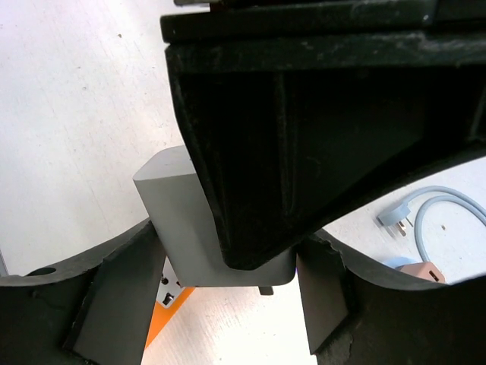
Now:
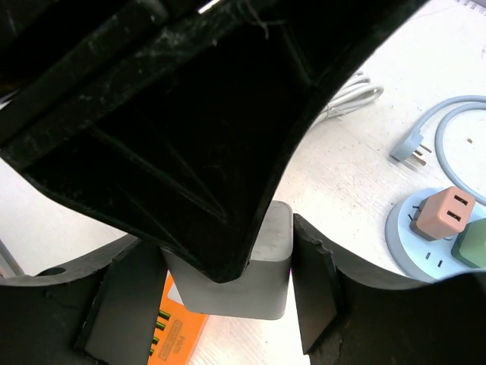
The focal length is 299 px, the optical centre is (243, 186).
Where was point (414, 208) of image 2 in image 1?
hidden
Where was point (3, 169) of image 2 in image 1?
[1, 101]
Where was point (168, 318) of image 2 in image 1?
hidden
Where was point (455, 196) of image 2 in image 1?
[430, 271]
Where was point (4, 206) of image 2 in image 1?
out of view
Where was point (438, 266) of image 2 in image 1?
hidden
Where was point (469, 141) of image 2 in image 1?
[443, 227]
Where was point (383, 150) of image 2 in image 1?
[372, 211]
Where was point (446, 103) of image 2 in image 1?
[431, 189]
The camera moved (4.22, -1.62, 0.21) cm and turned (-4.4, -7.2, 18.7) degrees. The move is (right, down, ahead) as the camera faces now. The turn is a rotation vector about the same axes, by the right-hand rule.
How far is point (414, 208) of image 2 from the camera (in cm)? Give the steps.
Same point in image 1: hidden, so can't triangulate
Estimated depth ≈ 31.0 cm
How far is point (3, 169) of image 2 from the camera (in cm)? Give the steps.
Same point in image 1: (1, 101)
Lens distortion: small
Corrected for the turn = (1, 101) rotated by (4.4, 7.2, -18.7) degrees = (38, 156)
Disparity in x = 38 - 3 = 35 px
Pixels from centre = 38 - 243 = -205 px
Depth = (focal length × move right - pixels from centre × move ahead) / disparity = (299 × 4.22 - (-205) × 0.21) / 35 = (1261.78 - (-43.05)) / 35 = 1304.83 / 35 = 37.3 cm
